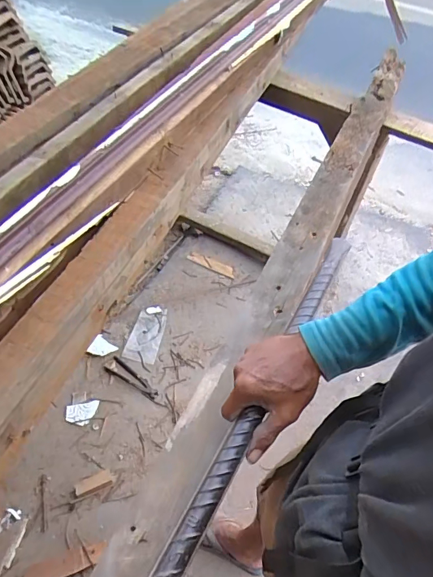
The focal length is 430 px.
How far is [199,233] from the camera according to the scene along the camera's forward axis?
6.521 ft

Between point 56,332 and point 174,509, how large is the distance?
0.300m

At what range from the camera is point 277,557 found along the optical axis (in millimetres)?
448

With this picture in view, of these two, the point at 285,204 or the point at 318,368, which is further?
the point at 285,204

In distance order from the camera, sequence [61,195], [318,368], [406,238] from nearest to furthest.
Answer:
[318,368]
[61,195]
[406,238]

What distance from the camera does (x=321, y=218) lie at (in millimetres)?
814

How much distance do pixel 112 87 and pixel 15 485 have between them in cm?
111.7

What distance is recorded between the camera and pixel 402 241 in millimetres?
2166

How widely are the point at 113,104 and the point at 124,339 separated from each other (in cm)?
91.4

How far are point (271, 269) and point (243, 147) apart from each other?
208.2 cm

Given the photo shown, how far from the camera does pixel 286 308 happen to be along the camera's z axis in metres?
0.648

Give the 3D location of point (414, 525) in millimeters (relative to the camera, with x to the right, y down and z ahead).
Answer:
(118, 142, 245)

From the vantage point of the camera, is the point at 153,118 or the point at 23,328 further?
the point at 153,118

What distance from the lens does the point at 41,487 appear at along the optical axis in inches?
48.68

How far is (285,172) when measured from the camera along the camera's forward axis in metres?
2.495

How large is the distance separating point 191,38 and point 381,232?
139.7 centimetres

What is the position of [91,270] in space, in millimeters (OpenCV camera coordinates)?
(-199, -27, 681)

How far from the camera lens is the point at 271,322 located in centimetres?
63.4

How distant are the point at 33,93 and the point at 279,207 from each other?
4.078ft

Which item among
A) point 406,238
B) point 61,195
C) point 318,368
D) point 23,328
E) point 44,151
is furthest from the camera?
point 406,238

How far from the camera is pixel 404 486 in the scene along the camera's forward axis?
0.883 feet

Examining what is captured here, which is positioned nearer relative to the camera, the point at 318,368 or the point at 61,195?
the point at 318,368

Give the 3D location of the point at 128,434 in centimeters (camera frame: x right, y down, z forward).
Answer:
(-28.7, 47.9, 136.4)
